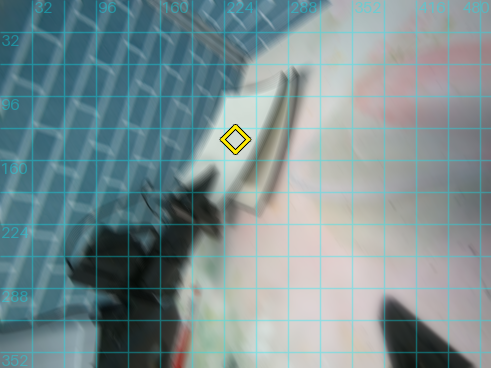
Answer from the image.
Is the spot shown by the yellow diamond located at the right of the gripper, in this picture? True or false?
False.
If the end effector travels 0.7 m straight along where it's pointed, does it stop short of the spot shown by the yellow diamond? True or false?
False.
